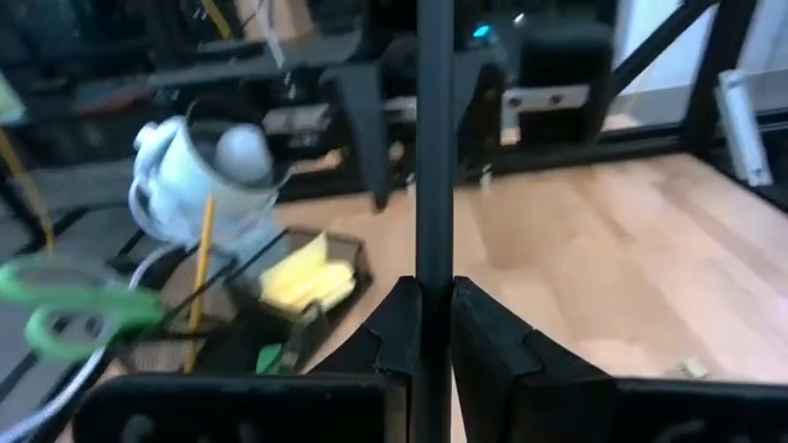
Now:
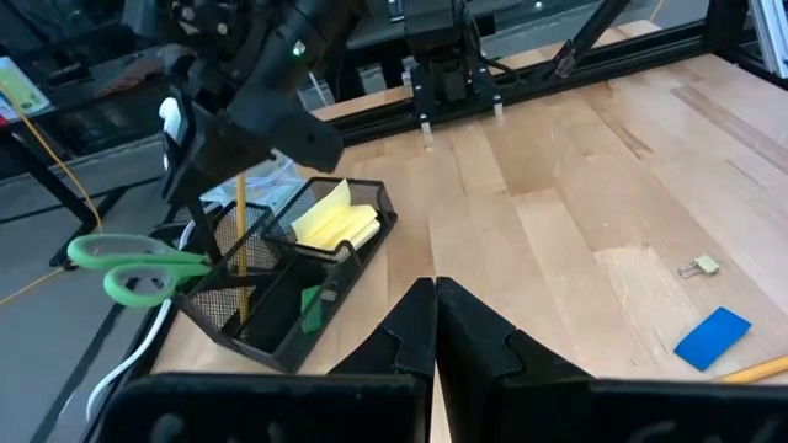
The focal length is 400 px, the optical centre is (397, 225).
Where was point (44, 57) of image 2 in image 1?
[31, 68]
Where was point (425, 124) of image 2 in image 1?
[411, 186]
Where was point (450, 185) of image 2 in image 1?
hidden
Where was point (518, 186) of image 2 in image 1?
[503, 261]
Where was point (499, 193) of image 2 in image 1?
[483, 267]
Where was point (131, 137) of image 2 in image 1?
[105, 157]
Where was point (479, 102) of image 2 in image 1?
[465, 170]
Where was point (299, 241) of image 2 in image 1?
[264, 295]
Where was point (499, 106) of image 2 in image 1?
[487, 176]
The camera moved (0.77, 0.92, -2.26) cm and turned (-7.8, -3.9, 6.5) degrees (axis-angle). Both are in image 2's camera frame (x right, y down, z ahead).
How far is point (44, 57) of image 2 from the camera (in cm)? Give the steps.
Same point in image 1: (31, 68)
Lens distortion: small
With the camera's turn undone = (31, 68) rotated by (7.8, 3.9, -6.5) degrees = (42, 55)
Parallax in x = 42 − 44 = -2 px, too small to triangulate
Depth by eye ≈ 279.2 cm
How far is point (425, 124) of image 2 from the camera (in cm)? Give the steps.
Same point in image 1: (411, 186)
Lens distortion: small
With the camera's turn undone = (411, 186) rotated by (7.8, 3.9, -6.5) degrees = (431, 127)
Parallax in x = 431 − 425 = 6 px, too small to triangulate
Depth by eye ≈ 57.3 cm
